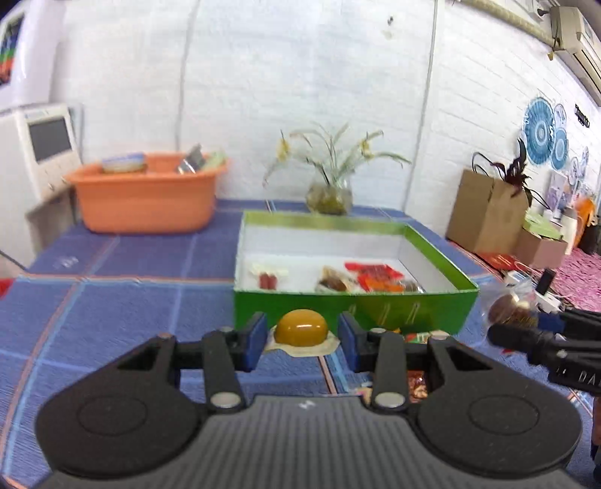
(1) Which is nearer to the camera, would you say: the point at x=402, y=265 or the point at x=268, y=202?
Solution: The point at x=402, y=265 sits closer.
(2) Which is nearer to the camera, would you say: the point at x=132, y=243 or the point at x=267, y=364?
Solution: The point at x=267, y=364 sits closer.
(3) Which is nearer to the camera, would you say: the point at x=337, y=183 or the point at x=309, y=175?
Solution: The point at x=337, y=183 sits closer.
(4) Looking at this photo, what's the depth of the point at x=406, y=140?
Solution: Approximately 733 mm.
